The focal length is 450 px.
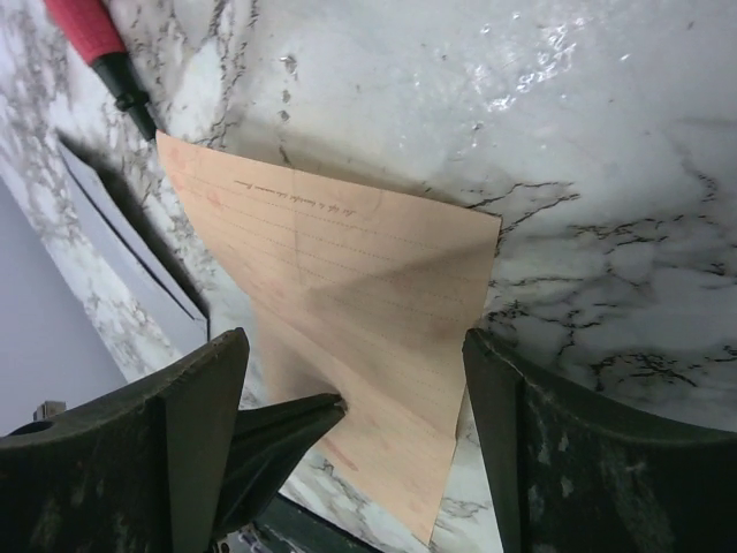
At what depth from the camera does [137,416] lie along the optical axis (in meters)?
0.08

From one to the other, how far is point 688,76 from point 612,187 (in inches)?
0.98

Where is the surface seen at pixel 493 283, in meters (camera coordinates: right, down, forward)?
(0.036, 0.001, 0.135)

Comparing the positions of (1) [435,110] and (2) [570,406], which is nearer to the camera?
(2) [570,406]

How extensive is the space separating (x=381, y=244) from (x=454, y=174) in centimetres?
4.3

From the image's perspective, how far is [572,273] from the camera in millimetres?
116

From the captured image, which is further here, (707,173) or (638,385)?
(638,385)

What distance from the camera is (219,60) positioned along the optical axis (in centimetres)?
17.8

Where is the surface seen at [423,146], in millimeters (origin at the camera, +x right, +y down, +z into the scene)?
(15, -38, 130)

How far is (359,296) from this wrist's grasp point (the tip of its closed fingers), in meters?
0.04

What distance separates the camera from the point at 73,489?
64 millimetres

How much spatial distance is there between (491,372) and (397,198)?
62 millimetres

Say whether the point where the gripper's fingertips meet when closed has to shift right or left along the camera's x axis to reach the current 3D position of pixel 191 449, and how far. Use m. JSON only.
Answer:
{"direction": "left", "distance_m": 0.036}

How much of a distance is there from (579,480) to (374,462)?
195mm

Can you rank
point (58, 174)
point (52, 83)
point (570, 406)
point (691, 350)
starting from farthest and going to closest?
point (58, 174)
point (52, 83)
point (691, 350)
point (570, 406)

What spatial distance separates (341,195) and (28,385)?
79.5 centimetres

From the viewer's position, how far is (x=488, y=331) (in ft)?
0.48

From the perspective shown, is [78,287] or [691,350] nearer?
[691,350]

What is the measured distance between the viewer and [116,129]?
28.2 centimetres

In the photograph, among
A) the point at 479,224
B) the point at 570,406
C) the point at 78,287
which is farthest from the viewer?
the point at 78,287

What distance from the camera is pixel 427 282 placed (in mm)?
154

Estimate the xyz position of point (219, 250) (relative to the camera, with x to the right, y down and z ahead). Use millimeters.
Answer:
(-85, -16, 252)

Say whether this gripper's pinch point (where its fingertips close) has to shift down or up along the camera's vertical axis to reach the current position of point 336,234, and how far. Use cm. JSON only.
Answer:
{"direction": "up", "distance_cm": 3.7}

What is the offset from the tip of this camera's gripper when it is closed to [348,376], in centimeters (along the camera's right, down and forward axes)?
(-0.6, 2.8, 7.3)

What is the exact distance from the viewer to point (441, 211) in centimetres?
13.6

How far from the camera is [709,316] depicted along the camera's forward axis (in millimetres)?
98

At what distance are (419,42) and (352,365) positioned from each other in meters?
0.14
